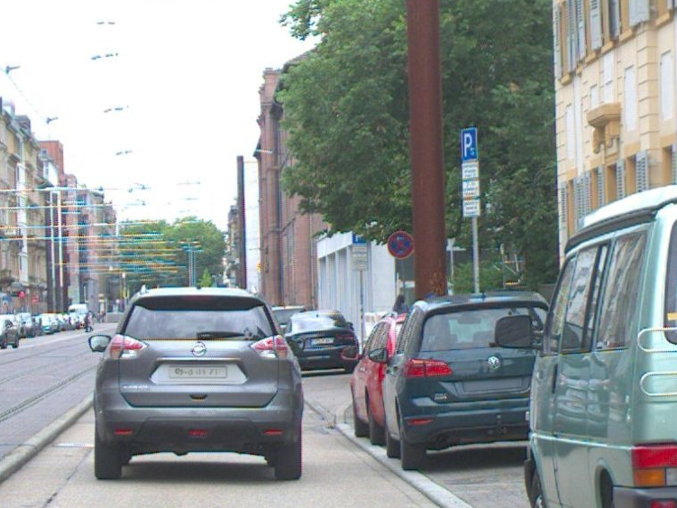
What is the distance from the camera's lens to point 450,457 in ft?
93.5

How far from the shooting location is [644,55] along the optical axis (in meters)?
47.4

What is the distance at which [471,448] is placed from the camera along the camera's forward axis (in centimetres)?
2884

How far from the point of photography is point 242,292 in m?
26.8

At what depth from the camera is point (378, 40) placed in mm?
61591

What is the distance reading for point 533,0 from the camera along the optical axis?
60.2 m

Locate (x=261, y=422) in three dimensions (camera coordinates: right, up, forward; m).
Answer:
(-0.64, -1.40, 25.73)

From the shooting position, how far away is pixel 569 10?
200 ft

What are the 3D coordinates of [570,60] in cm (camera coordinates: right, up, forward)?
(461, 383, 6181)

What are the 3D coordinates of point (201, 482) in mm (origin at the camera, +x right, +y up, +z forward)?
(-1197, -1976, 26928)

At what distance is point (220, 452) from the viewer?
26.1 m

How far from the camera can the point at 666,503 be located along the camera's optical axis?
13049mm

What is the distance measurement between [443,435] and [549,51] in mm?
34440
